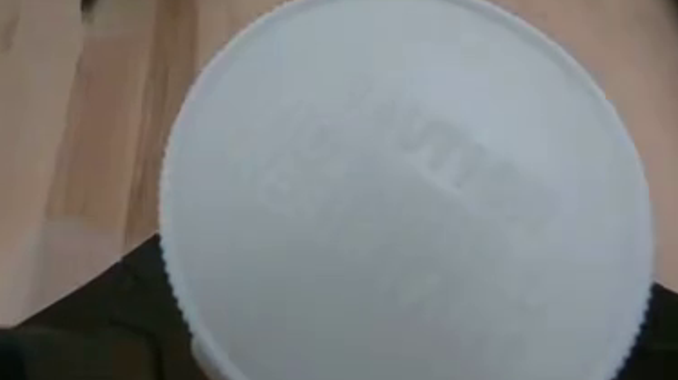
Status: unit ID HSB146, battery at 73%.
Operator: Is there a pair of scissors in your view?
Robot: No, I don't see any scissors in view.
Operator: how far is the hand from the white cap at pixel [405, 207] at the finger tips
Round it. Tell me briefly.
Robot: Approximately 5 cm.
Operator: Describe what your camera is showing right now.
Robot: A round, pale lid-like object with a ridged edge fills most of the view, with faint raised markings on its face. Behind it is a light wooden surface with visible grain, and there are dark shapes along the lower part of the picture. The image is somewhat blurry.
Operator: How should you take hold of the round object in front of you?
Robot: I should grip it by its ridged rim, on opposite sides if my gripper opens wide enough, since the ridges should help prevent slipping.
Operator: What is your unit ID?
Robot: My unit ID is HSB146.
